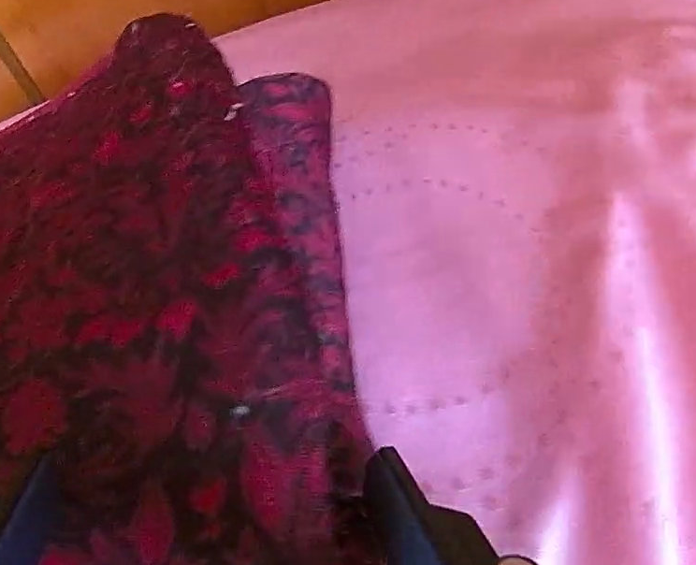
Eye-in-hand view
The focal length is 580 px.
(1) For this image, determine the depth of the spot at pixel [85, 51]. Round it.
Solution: roughly 51 centimeters
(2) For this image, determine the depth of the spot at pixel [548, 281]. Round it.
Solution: roughly 20 centimeters
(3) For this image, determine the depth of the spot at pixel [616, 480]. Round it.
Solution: roughly 15 centimeters
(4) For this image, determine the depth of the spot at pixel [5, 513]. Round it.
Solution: roughly 9 centimeters
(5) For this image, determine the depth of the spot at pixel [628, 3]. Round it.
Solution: roughly 33 centimeters
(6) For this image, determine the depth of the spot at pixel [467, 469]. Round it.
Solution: roughly 17 centimeters
